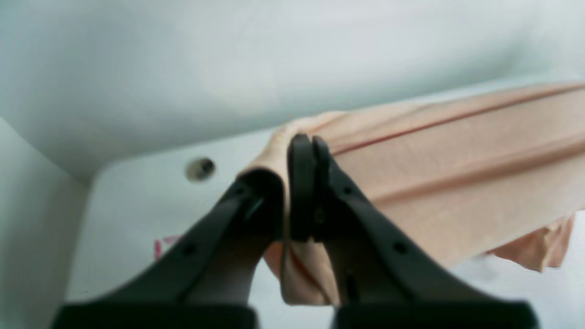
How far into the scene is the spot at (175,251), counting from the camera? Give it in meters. 0.062 meters.
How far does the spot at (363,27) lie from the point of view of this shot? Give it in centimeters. 49.8 centimeters.
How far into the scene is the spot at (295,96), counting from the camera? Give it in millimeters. 593 millimeters.
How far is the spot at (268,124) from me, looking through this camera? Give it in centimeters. 65.0 centimeters.
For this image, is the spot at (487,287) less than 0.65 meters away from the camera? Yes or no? Yes.
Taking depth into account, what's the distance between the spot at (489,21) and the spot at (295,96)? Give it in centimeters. 44.6 centimeters.
